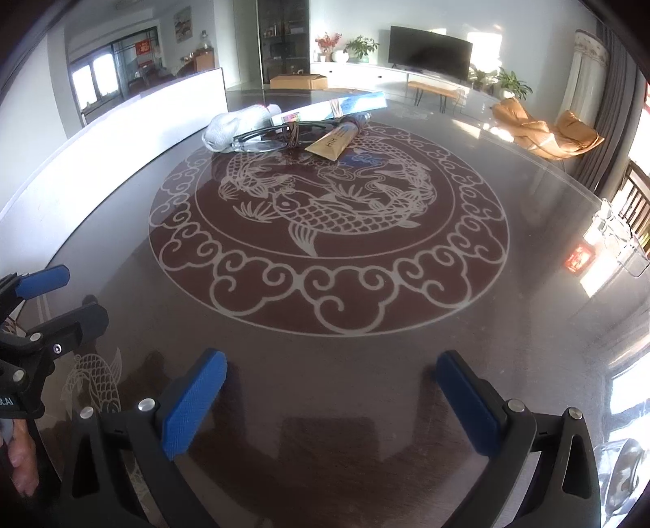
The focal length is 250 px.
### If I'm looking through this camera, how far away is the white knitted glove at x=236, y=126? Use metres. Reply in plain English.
The estimated depth of the white knitted glove at x=236, y=126 from the camera is 0.222 metres.

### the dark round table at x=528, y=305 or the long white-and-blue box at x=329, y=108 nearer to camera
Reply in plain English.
Comparing how far the dark round table at x=528, y=305 and the long white-and-blue box at x=329, y=108 are from the camera, the nearer is the dark round table.

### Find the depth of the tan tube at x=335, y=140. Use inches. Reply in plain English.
Seen from the camera, the tan tube at x=335, y=140 lies at a depth of 9.3 inches.

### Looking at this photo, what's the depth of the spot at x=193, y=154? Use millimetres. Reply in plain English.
From the viewpoint of this photo, the spot at x=193, y=154 is 261 millimetres away.

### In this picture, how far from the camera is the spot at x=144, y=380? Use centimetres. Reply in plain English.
The depth of the spot at x=144, y=380 is 10.4 centimetres.

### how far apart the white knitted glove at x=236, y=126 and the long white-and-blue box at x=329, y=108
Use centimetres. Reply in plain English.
The distance of the white knitted glove at x=236, y=126 from the long white-and-blue box at x=329, y=108 is about 10.9 centimetres.

